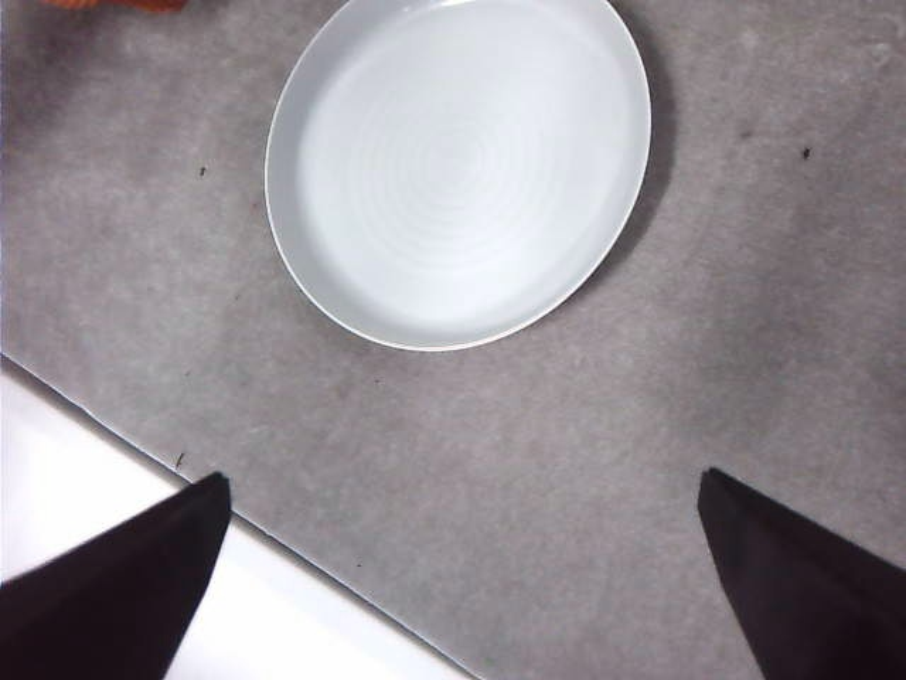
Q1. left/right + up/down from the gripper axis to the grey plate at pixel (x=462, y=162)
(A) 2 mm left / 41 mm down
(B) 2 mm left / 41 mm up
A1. (B)

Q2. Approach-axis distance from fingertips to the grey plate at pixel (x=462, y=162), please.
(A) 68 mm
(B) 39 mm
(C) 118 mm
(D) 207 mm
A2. (D)

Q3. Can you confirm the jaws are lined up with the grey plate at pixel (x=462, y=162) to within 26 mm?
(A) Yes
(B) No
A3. (B)

